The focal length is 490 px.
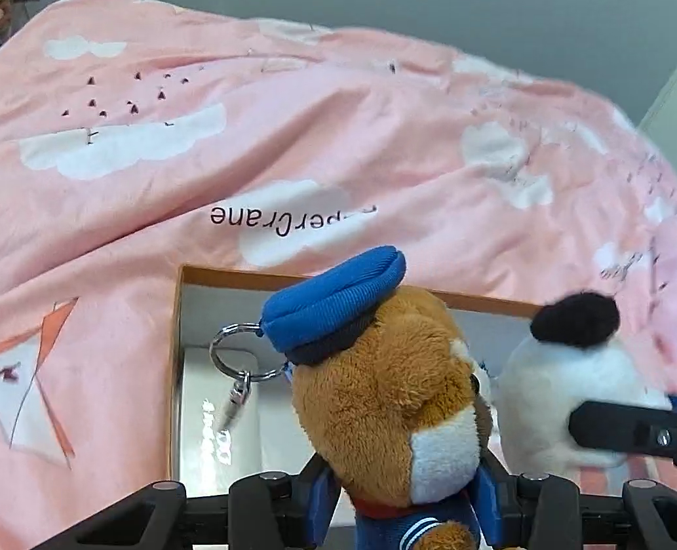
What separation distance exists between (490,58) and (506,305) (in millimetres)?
2046

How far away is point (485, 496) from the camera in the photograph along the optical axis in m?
0.103

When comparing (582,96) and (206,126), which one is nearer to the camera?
(206,126)

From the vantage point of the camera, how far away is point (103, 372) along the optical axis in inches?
12.72

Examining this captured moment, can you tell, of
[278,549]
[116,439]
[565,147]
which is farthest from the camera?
[565,147]

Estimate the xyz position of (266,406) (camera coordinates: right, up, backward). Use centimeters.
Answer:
(-5.7, -9.9, -36.6)

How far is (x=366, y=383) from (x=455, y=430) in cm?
2.4

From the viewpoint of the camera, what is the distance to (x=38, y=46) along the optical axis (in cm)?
62.7

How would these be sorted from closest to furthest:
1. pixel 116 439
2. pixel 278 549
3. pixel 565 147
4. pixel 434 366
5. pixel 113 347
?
pixel 278 549 → pixel 434 366 → pixel 116 439 → pixel 113 347 → pixel 565 147

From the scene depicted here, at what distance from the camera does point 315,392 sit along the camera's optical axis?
0.375 feet

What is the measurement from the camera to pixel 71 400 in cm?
30.0

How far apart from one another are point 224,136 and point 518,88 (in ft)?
2.982

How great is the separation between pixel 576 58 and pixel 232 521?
2.546m

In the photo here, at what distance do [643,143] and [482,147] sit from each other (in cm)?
91.1

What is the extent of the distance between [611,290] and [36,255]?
0.697 meters

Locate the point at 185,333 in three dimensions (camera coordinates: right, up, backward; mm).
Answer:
(-111, -40, -340)

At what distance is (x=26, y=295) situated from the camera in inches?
13.00

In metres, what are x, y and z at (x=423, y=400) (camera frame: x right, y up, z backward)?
(0.019, -0.028, -0.106)

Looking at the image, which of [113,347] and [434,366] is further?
[113,347]

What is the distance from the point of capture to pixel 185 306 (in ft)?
1.045

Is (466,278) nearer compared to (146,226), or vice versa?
(146,226)

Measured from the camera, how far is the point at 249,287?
0.313m

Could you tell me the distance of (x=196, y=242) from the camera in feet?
1.403
